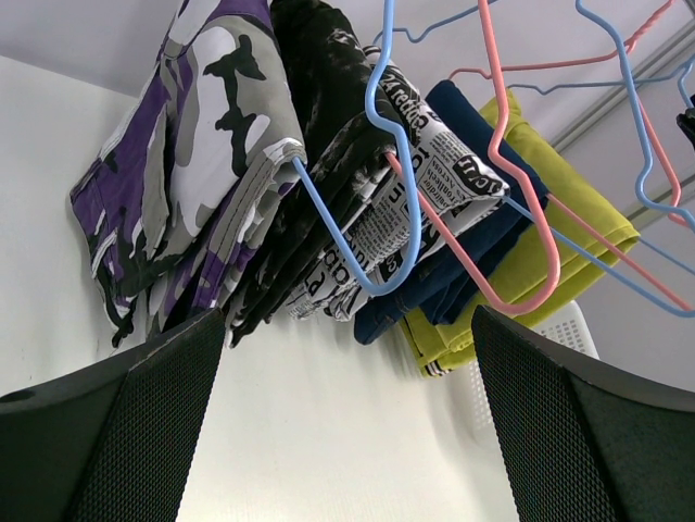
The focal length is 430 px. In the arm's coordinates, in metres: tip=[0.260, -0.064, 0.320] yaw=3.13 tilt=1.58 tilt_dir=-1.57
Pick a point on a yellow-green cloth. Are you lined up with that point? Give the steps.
Yellow-green cloth: pixel (445, 345)
Where the gripper would land, going straight down: (149, 490)
Offset right in the picture ≈ 0.283 m
Offset up in the picture ≈ 0.181 m
Picture right, in the arm's axes = (cos(yaw), sin(yaw)) = (cos(3.13), sin(3.13)) = (-1.000, 0.012)
Picture up, in the arm's axes = (-sin(yaw), cos(yaw)) = (-0.012, -1.000)
Move = offset right * picture right + offset up * picture up = 0.283 * (-1.000, 0.012) + 0.181 * (-0.012, -1.000) = (-0.285, -0.178) m
Target = tip + move = (0.260, -0.064) + (-0.285, -0.178) = (-0.025, -0.242) m
Distance to move = sqrt((-0.285)^2 + (-0.178)^2) = 0.336 m
Lined up (within 0.02 m)? 0.336 >= 0.02, so no
